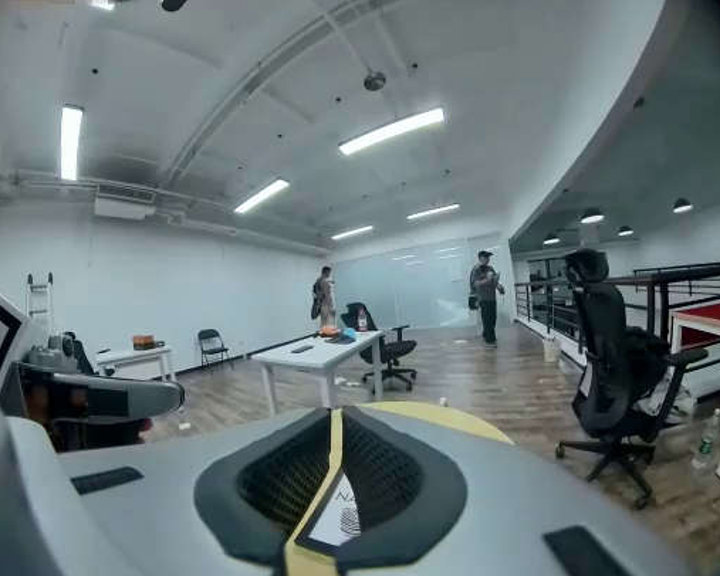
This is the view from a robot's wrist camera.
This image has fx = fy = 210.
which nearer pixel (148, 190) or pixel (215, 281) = pixel (148, 190)
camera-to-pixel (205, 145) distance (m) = 2.23
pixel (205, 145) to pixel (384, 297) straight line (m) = 5.59
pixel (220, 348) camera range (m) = 3.53
